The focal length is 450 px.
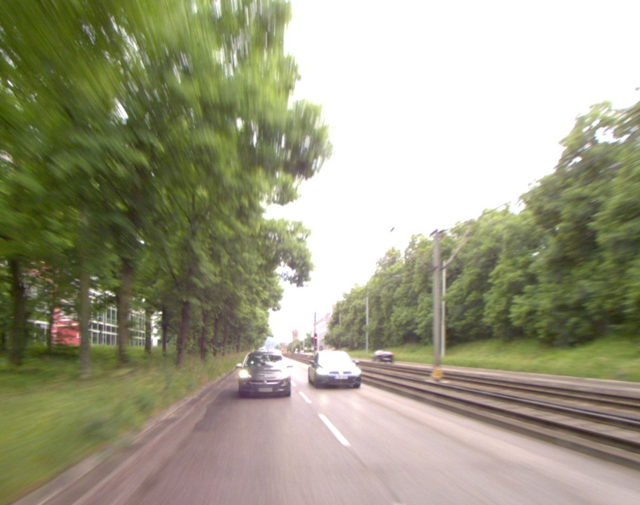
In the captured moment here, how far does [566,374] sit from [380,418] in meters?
23.1

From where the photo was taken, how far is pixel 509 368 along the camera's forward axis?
34.6 metres

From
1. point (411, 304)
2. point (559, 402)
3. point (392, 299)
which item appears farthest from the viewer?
point (392, 299)

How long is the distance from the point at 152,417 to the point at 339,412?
5.00 m

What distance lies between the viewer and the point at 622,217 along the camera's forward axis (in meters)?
29.8

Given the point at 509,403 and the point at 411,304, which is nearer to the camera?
the point at 509,403

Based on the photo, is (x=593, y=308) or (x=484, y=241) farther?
(x=484, y=241)

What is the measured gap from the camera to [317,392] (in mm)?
16081

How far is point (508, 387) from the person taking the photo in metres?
18.9

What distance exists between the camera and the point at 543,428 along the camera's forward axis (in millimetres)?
8681

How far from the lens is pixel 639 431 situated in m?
8.57

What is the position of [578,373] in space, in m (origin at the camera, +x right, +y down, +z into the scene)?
(15.10, 7.28, 27.75)

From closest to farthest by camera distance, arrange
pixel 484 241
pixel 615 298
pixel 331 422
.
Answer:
pixel 331 422, pixel 615 298, pixel 484 241

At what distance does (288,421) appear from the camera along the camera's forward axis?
9552 millimetres

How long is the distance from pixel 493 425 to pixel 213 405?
7526 mm

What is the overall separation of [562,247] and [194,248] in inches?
1227

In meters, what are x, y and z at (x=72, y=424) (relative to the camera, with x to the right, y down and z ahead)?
(-3.58, 2.41, 5.73)

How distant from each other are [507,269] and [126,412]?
40269 mm

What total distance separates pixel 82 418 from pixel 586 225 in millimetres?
39123

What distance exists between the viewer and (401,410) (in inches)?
450

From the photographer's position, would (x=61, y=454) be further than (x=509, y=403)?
No

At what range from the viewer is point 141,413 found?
7539 mm

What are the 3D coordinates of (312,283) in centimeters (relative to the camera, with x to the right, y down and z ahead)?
(-40, 129, 1896)
